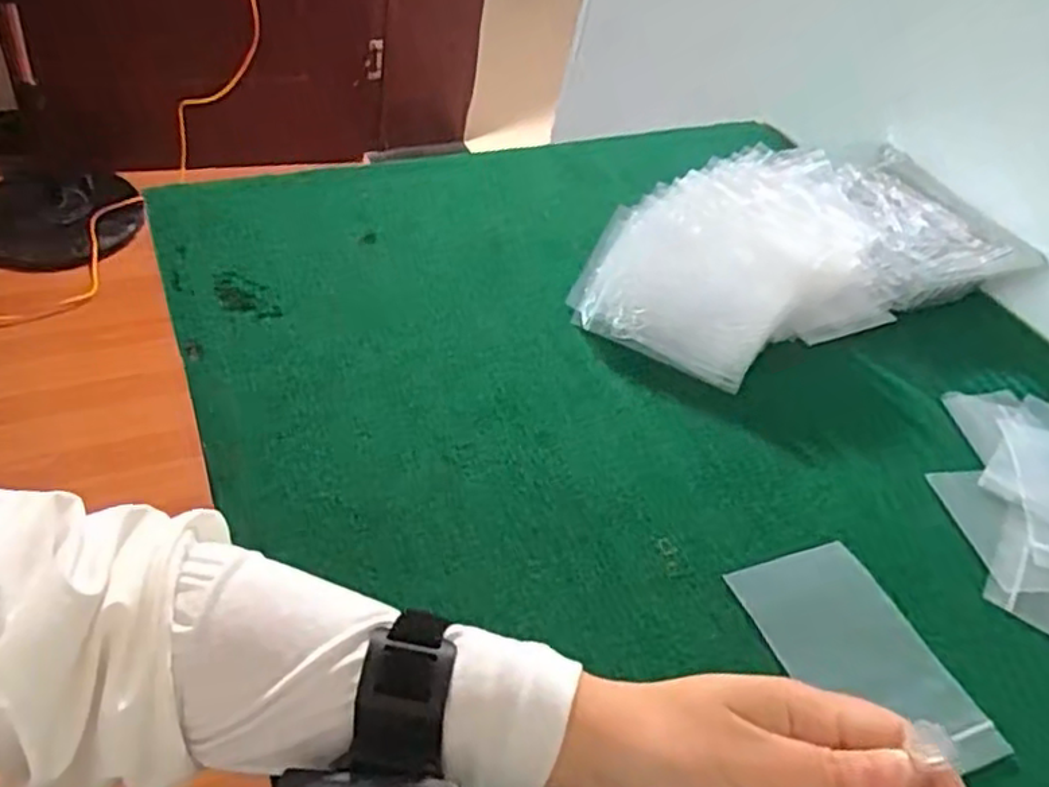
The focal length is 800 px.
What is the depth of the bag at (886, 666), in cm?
41.0
